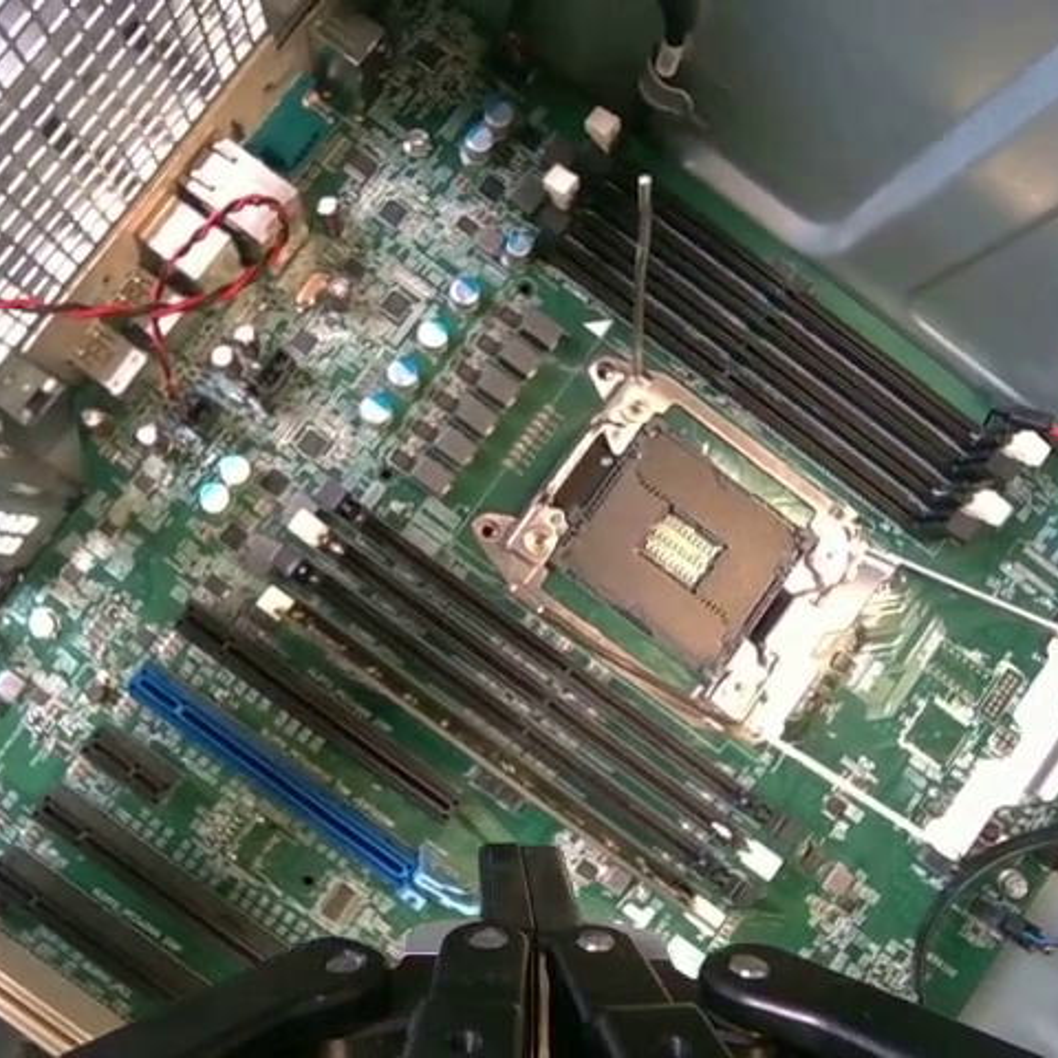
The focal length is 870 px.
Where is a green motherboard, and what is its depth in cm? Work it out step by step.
Location: (902, 717)
Opposite edges: (85, 466), (908, 987)
Size in pixels = √((908 − 85)² + (987 − 466)²) = 974 px
True size ≈ 27.5 cm
Depth = focal length × true size ÷ size in pixels = 870 × 27.5 ÷ 974 = 24.6 cm
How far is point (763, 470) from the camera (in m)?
0.249
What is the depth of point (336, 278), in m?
0.233
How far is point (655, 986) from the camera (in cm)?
9.6
